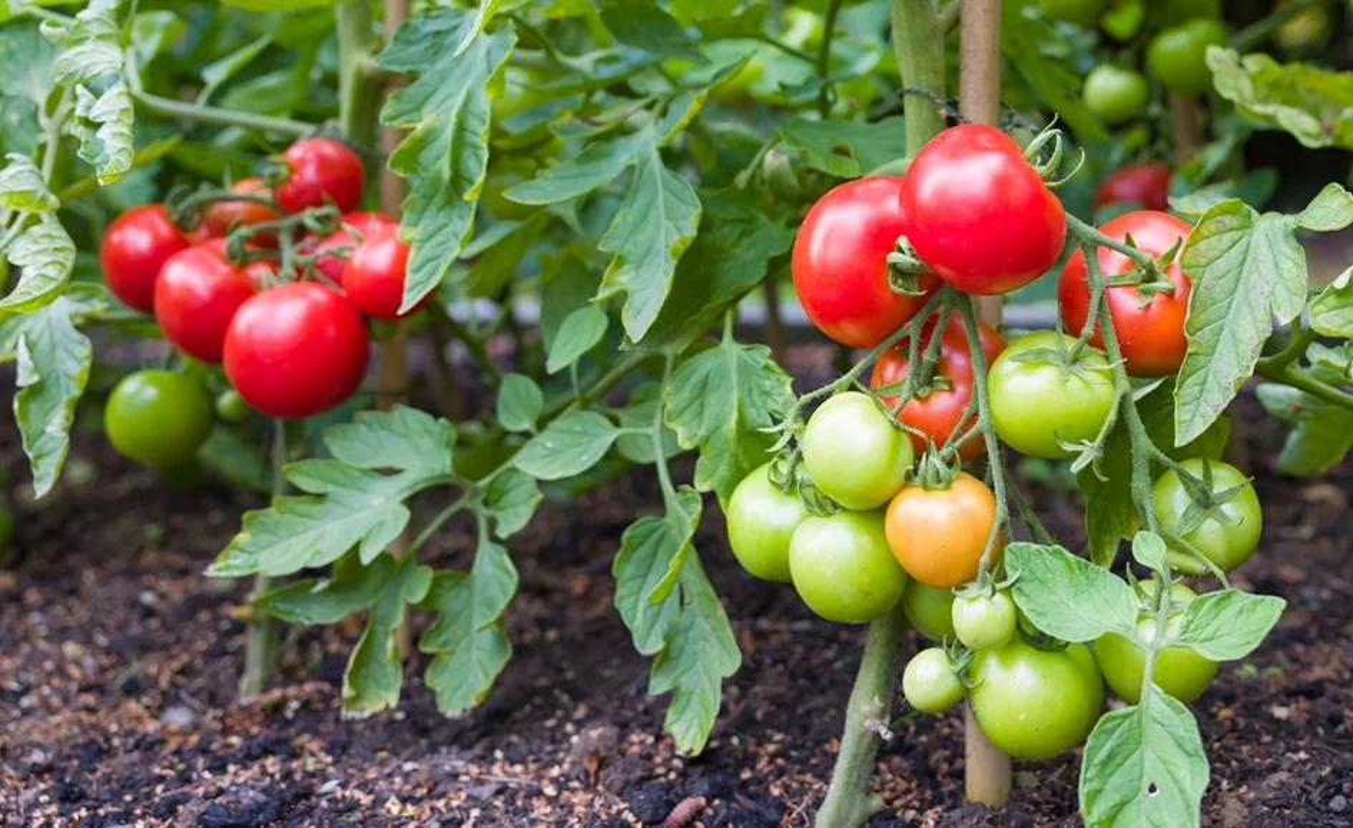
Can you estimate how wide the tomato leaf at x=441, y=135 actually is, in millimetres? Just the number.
52
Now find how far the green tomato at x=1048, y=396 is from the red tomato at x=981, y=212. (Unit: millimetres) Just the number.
80
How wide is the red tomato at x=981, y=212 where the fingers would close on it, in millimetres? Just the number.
70
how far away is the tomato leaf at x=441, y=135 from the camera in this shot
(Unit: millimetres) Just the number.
907
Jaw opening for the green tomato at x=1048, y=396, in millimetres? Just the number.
52
